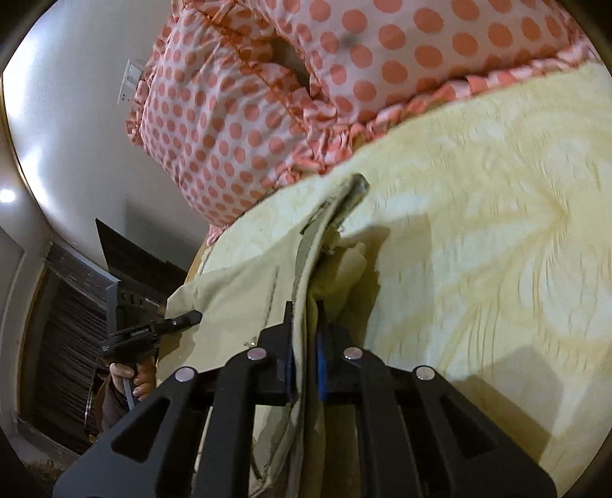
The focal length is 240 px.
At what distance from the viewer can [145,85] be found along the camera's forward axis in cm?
36.9

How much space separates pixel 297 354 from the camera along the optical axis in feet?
0.28

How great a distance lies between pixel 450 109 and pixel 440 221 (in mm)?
135

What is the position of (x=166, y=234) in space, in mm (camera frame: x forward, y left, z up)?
(1035, 702, 84)

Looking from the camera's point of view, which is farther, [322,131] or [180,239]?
[180,239]

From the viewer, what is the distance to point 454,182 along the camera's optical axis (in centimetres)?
13.1

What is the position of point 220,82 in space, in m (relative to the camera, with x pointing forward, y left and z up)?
(0.294, 0.140, 0.277)

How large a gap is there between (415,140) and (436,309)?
16.0 cm

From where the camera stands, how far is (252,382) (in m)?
0.07

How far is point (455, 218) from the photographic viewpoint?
119mm

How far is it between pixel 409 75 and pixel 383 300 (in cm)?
22.9

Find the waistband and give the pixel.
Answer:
(301,259)

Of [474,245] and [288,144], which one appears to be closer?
[474,245]

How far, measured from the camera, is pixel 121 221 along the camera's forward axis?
3.450ft

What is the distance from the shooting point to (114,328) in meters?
0.23

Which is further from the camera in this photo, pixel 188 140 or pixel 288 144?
pixel 188 140

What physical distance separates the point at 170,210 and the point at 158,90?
59.7 cm

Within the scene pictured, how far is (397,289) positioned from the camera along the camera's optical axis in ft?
0.42
